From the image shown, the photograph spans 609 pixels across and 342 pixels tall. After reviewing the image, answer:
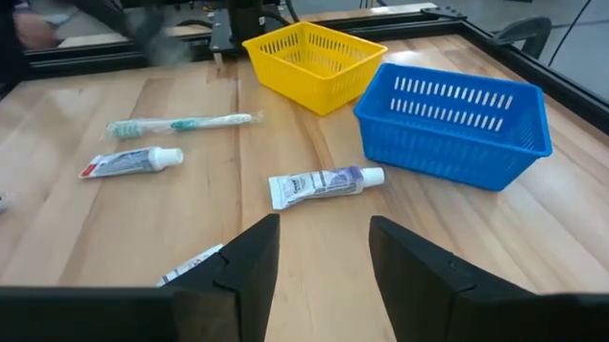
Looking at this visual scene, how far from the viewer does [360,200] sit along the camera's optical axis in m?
0.274

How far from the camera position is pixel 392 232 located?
0.090m

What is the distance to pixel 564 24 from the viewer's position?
272.0 cm

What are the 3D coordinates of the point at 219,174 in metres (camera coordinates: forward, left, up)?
(0.303, 0.083, -0.003)

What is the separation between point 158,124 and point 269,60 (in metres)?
0.150

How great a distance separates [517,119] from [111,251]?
0.383m

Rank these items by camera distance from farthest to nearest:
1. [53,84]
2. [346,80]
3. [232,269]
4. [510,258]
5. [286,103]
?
1. [53,84]
2. [286,103]
3. [346,80]
4. [510,258]
5. [232,269]

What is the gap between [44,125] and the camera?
0.380 meters

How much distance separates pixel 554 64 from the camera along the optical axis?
7.221 feet

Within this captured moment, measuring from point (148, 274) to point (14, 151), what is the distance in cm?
25.6

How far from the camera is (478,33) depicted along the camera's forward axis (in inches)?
19.46

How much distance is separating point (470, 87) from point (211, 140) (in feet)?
0.912

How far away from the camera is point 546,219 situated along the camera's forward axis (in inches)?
9.93

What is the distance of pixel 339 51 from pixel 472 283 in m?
0.406

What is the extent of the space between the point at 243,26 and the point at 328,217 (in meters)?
0.364

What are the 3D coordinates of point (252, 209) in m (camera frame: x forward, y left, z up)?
(0.270, 0.045, -0.034)

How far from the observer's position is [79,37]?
58.2 cm

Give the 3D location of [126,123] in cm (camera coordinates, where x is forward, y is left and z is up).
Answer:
(35.3, 20.3, 5.4)

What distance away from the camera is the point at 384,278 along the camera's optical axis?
0.092 metres

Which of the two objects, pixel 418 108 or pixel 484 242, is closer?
pixel 484 242

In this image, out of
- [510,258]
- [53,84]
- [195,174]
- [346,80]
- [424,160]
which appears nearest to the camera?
[510,258]

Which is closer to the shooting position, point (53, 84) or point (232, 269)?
point (232, 269)

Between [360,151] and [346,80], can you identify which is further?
[346,80]
